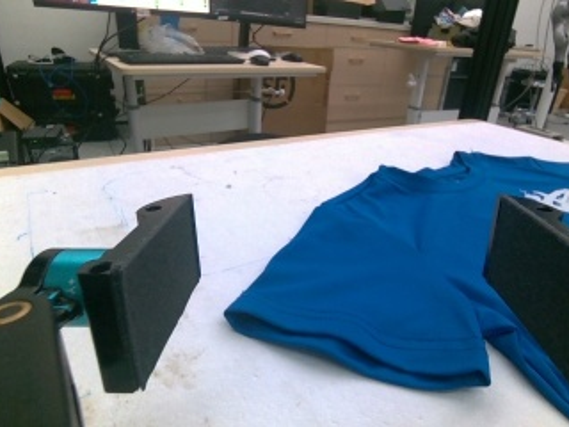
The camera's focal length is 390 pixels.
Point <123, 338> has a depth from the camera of 2.7in.
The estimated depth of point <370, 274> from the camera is 8.8in.
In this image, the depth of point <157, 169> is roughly 14.4in.
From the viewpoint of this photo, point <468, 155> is 16.6in away.
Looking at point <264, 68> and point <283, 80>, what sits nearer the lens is point <264, 68>.
